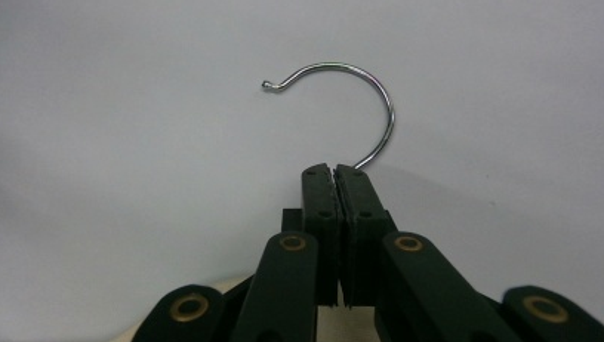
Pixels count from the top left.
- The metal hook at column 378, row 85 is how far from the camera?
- It's roughly 12.5 cm from the lens.
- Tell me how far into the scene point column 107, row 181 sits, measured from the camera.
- Roughly 12.5 cm from the viewpoint.
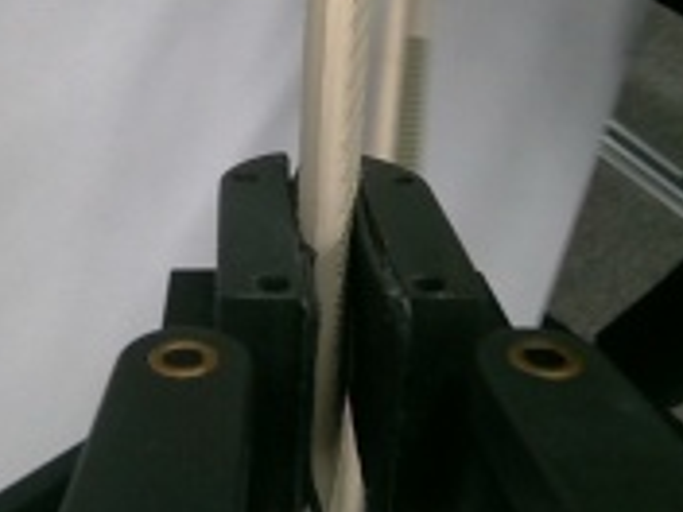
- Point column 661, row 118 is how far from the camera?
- It's roughly 146.9 cm from the lens.
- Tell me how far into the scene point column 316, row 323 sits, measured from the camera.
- Roughly 8.8 cm from the viewpoint.
